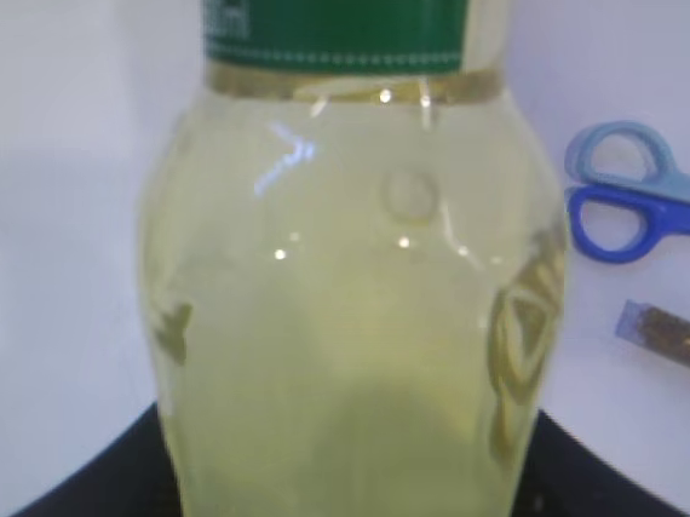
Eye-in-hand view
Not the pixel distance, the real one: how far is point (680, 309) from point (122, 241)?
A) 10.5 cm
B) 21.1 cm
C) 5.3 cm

B)

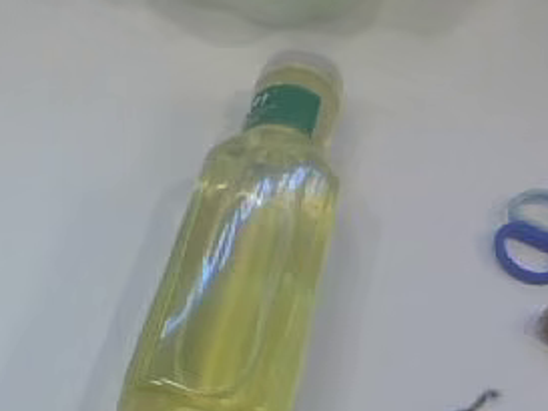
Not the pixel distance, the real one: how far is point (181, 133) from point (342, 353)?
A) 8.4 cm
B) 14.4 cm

B)

